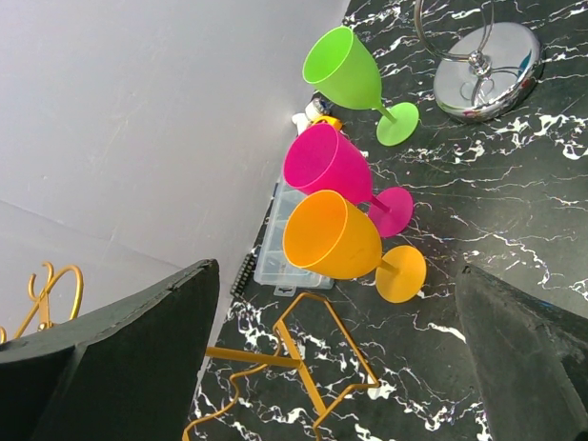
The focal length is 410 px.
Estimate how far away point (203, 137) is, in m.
0.676
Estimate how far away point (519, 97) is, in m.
0.500
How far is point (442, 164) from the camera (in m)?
0.549
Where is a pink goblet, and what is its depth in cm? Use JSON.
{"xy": [345, 174], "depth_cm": 45.3}
